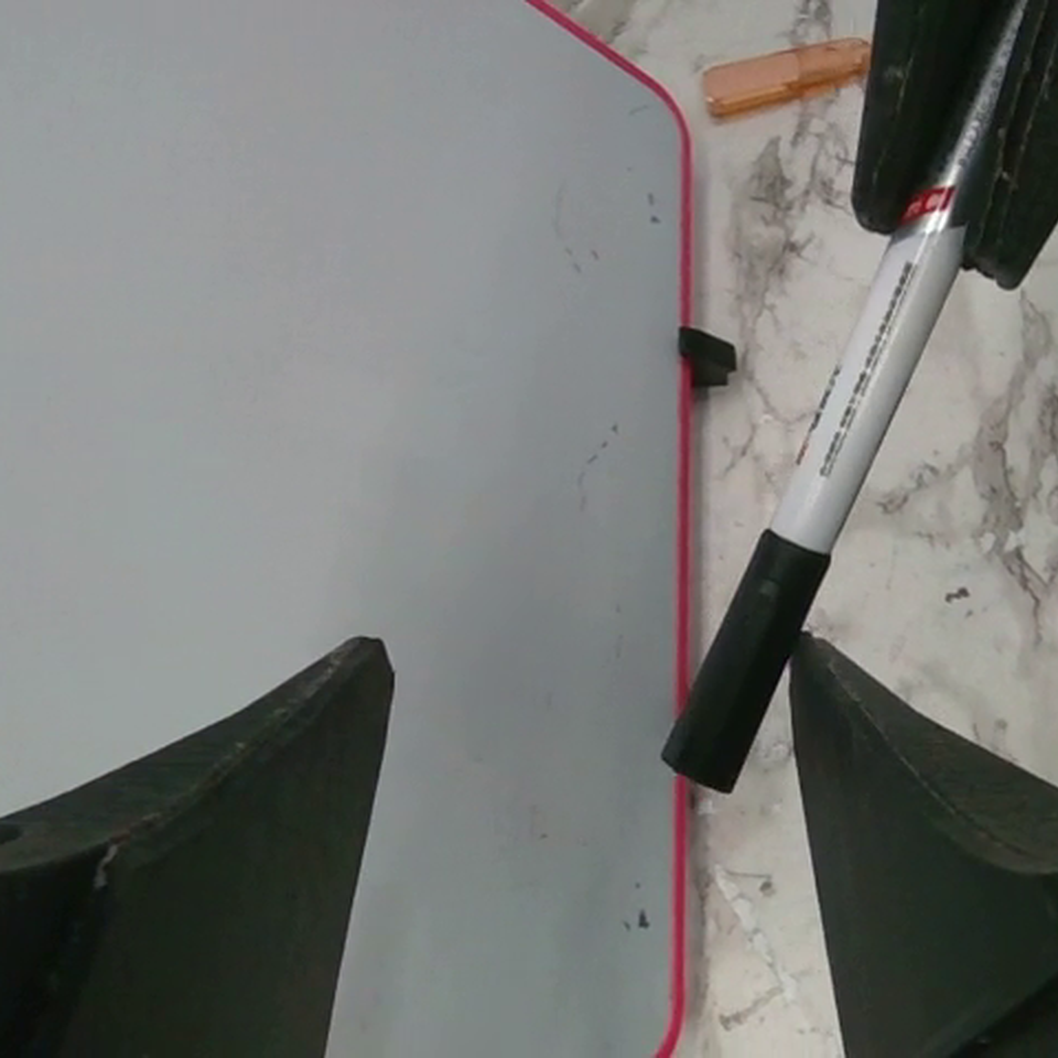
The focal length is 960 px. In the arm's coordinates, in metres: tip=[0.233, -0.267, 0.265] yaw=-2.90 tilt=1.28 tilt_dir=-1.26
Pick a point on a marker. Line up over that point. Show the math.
Marker: pixel (743, 662)
Where the gripper would land: (760, 827)
Offset right in the image ≈ 0.026 m
Offset up in the image ≈ -0.004 m
Image right, in the arm's axes = (cos(yaw), sin(yaw)) = (cos(-2.90), sin(-2.90)) = (-0.971, -0.239)
Image up, in the arm's axes = (-sin(yaw), cos(yaw)) = (0.239, -0.971)
Move = offset right · image right + offset up · image up = 0.026 · (-0.971, -0.239) + (-0.004) · (0.239, -0.971) = (-0.026, -0.002) m
New position = tip + move = (0.233, -0.267) + (-0.026, -0.002) = (0.207, -0.269) m
Distance to move = √((-0.026)² + (-0.002)²) = 0.026 m
Lined up before moving (within 0.02 m)? 0.026 ≥ 0.02, so no
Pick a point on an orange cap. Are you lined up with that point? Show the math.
Orange cap: pixel (757, 82)
Where the gripper would land: (760, 827)
Offset right in the image ≈ 0.024 m
Offset up in the image ≈ 0.355 m
Image right, in the arm's axes = (cos(yaw), sin(yaw)) = (cos(-2.90), sin(-2.90)) = (-0.971, -0.239)
Image up, in the arm's axes = (-sin(yaw), cos(yaw)) = (0.239, -0.971)
Move = offset right · image right + offset up · image up = 0.024 · (-0.971, -0.239) + 0.355 · (0.239, -0.971) = (0.062, -0.350) m
New position = tip + move = (0.233, -0.267) + (0.062, -0.350) = (0.295, -0.617) m
Distance to move = √(0.062² + (-0.350)²) = 0.355 m
Lined up (within 0.02 m)? 0.355 ≥ 0.02, so no
